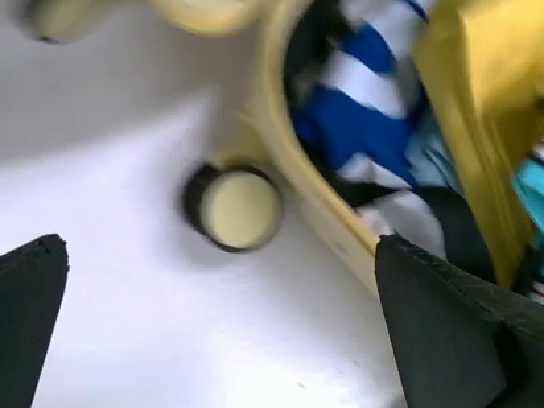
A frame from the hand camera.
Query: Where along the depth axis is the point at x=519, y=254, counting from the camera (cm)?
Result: about 28.3 centimetres
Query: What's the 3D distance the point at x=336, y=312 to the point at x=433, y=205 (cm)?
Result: about 13.3 centimetres
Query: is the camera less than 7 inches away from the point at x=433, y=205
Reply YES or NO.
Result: NO
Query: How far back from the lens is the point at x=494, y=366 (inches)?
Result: about 3.3 inches
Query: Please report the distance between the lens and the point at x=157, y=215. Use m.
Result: about 0.348 metres
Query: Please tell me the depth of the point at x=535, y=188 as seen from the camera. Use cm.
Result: about 24.8 centimetres
